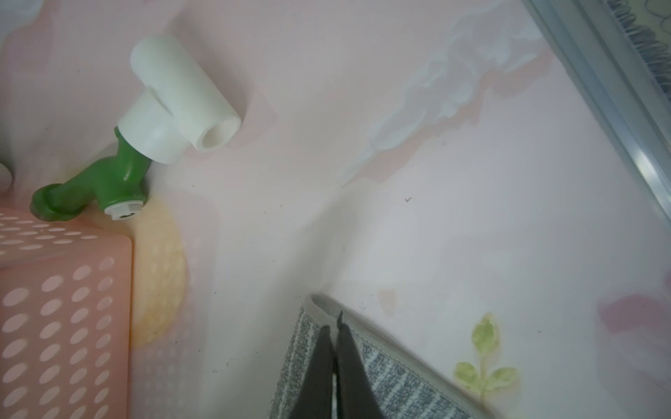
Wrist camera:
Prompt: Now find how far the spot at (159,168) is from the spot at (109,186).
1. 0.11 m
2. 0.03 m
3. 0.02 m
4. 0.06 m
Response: 2.

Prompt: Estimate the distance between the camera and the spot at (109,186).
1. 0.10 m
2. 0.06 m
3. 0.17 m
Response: 3.

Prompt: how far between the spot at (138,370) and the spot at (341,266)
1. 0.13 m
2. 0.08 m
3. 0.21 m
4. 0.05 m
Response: 3.

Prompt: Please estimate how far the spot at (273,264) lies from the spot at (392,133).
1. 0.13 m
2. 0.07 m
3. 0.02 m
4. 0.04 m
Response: 1.

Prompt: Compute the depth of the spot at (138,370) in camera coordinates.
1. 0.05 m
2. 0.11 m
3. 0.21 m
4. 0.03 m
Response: 3.

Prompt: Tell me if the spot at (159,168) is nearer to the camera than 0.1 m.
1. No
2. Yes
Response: 1.

